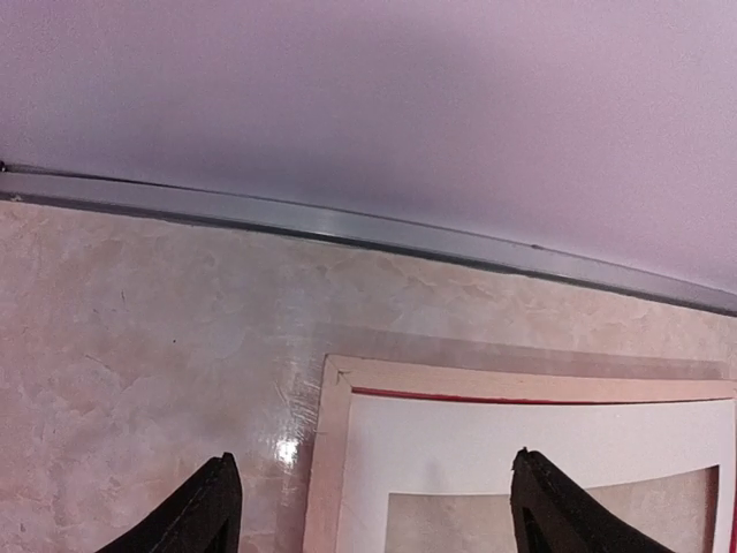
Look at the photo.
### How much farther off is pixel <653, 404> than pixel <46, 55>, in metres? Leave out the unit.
0.077

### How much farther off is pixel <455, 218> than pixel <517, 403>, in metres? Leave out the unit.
0.043

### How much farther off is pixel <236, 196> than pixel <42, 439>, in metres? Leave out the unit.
0.089

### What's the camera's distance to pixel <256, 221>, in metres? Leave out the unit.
0.253

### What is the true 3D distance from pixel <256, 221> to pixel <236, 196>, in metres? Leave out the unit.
0.025

